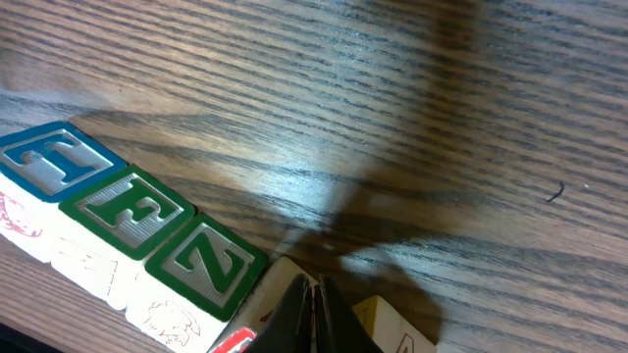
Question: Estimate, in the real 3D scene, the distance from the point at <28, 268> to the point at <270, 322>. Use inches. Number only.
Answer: 7.4

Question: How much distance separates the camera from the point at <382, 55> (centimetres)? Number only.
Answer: 7.5

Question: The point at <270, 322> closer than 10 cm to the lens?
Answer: yes

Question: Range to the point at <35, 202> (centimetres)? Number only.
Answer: 9.1

